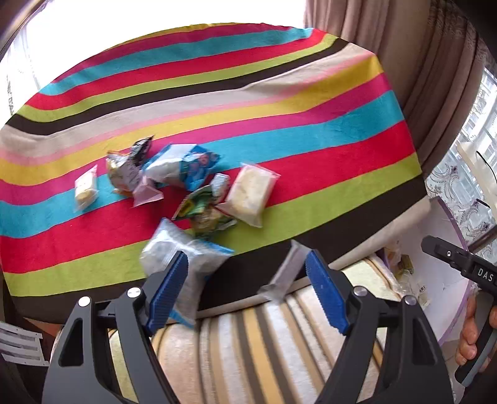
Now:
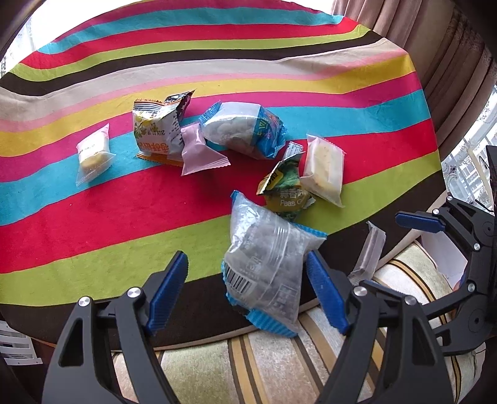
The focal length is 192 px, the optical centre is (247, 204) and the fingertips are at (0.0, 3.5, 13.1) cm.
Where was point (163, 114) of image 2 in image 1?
[121, 164]
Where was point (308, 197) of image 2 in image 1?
[224, 220]
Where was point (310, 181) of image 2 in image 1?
[227, 206]
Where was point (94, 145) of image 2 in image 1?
[85, 183]
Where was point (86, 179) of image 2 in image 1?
[80, 208]
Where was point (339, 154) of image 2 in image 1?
[266, 178]
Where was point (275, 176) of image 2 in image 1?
[188, 206]
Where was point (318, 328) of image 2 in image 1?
[218, 329]
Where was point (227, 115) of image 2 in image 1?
[163, 159]
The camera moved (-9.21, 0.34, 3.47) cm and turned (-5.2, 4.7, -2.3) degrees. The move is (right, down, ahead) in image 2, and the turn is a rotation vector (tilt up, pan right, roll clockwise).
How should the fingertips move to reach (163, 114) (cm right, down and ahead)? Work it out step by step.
In image 1: (121, 164)
Lens distortion: too large to triangulate
Depth ≈ 13.1 cm
Right of the camera ≈ -6.7 cm
Down from the camera ≈ -7.2 cm
From the fingertips = (right, down, depth) - fingertips = (-6.7, -7.2, 13.1) - (0.0, 3.5, 13.1) = (-6.7, -10.7, 0.0) cm
Between the fingers? no
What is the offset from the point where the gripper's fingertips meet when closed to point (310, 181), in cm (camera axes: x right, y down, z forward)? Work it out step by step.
In image 1: (227, 206)
Lens distortion: small
Without the rotation = (227, 206) rotated by (5.2, -4.7, 2.3) degrees = (211, 187)
Disparity in x = 211 - 310 = -99 px
Pixels from centre = 211 - 247 = -36 px
Depth = (focal length × move right - pixels from centre × move ahead) / disparity = (192 × (-9.21) - (-36) × 3.47) / (-99) = (-1768.32 - (-124.92)) / (-99) = -1643.4 / (-99) = 16.6 cm
Right of the camera ≈ 5.6 cm
Down from the camera ≈ -2.1 cm
From the fingertips = (right, down, depth) - fingertips = (5.6, -2.1, 16.6) - (0.0, 3.5, 13.1) = (5.6, -5.6, 3.5) cm
Between the fingers? no
